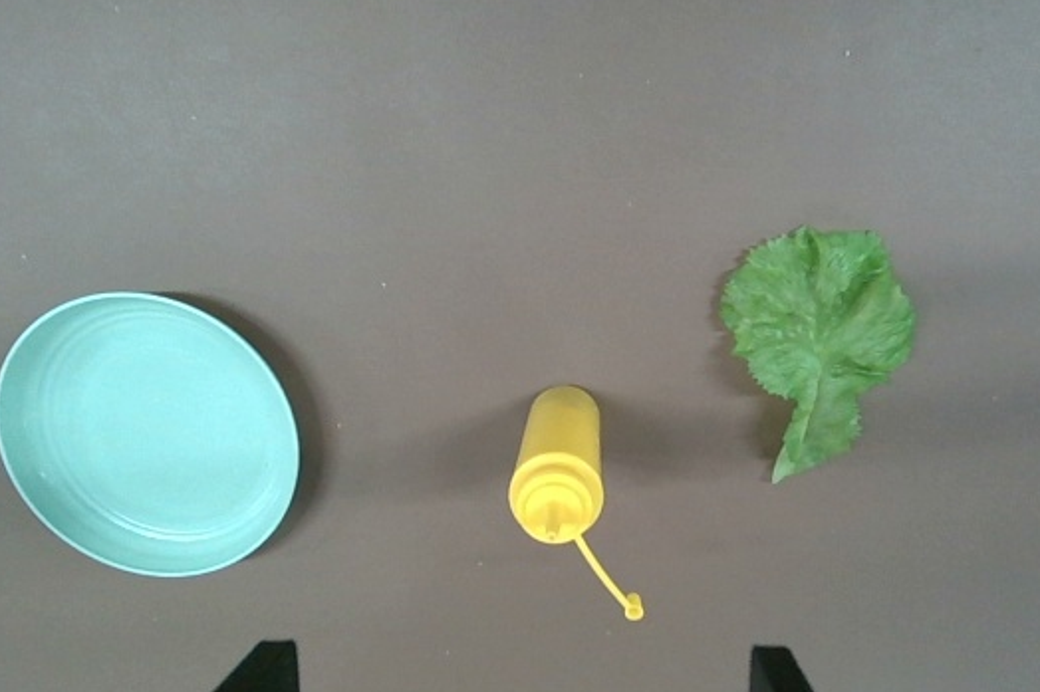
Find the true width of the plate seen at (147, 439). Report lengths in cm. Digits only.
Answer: 19.9
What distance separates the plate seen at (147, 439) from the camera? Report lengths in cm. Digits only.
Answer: 51.9
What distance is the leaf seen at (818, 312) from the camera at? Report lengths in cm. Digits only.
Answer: 48.4
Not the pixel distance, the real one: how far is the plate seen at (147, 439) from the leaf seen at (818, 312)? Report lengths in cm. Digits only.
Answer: 45.4
